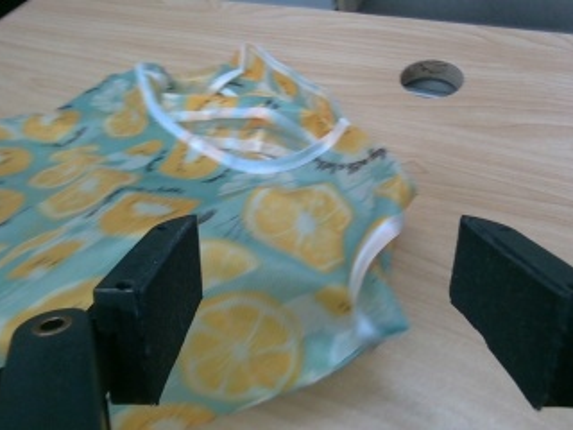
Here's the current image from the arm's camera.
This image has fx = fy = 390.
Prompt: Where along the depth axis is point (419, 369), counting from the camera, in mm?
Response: 190

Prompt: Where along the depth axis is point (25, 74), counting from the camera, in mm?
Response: 424

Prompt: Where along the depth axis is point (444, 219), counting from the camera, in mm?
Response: 237

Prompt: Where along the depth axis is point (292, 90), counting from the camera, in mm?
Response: 303

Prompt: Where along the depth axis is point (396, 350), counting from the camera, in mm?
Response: 197

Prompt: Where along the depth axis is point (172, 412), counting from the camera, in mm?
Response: 180

